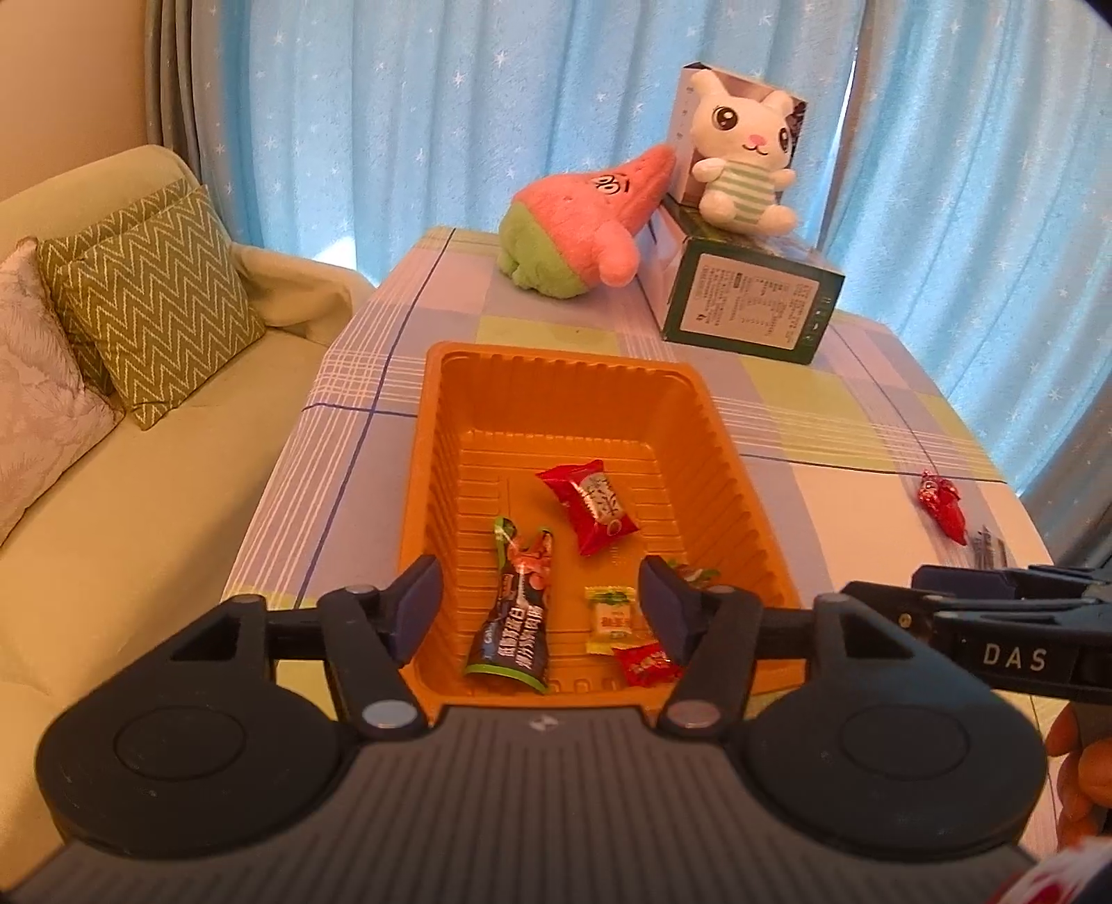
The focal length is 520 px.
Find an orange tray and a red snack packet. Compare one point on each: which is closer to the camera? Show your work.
Orange tray: at (500, 416), depth: about 40.9 cm
Red snack packet: at (584, 491), depth: about 33.5 cm
Compare the depths: 33.5 < 40.9
Answer: red snack packet
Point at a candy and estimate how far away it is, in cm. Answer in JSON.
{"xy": [939, 497], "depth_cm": 41.9}
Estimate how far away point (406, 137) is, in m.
0.865
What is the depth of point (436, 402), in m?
0.334
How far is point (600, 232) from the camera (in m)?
0.544
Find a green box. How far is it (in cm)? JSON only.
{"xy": [723, 290], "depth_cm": 52.7}
